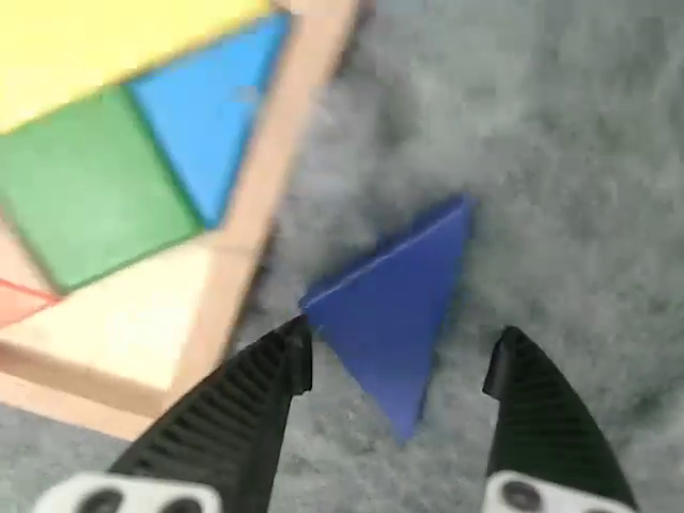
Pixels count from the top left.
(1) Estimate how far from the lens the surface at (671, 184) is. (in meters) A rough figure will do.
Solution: 0.12
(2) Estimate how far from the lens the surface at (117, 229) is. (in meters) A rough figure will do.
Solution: 0.11
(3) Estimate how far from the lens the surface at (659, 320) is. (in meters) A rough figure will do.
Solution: 0.13
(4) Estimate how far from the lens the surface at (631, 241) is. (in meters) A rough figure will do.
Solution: 0.12
